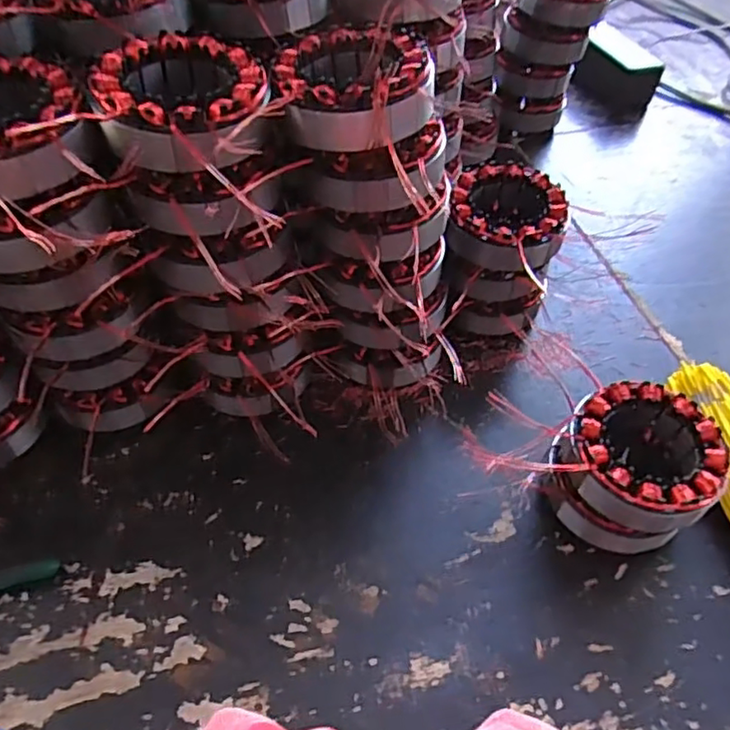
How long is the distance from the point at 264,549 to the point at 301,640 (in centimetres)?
6.0

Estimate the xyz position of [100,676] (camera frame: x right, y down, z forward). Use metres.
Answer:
(-0.143, 0.169, 0.337)

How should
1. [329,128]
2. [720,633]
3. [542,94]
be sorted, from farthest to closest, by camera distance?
1. [542,94]
2. [720,633]
3. [329,128]

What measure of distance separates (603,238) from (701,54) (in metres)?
0.475

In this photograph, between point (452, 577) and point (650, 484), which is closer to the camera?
point (650, 484)

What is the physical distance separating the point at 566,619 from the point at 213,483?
0.238 meters

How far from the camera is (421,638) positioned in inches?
14.08

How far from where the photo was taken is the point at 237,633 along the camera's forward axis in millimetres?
357

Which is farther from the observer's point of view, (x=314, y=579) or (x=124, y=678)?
(x=314, y=579)

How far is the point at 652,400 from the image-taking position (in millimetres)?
381

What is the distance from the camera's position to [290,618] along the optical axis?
1.191ft

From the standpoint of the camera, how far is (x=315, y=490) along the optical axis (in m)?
0.418

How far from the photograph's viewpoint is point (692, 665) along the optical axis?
351 mm

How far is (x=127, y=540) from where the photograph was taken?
392mm

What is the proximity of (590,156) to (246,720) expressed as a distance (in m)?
0.653

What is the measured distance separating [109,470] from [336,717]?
21.7 centimetres

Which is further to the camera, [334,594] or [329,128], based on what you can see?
[334,594]

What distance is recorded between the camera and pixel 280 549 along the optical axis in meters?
0.392

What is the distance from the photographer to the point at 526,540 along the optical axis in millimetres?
400

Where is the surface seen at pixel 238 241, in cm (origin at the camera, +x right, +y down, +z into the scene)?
(-7.1, -6.9, 34.9)

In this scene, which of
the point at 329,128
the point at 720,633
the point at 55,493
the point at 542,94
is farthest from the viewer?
the point at 542,94

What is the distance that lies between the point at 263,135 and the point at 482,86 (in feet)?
1.167

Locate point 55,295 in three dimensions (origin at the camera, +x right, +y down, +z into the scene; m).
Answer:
(-0.171, -0.038, 0.345)
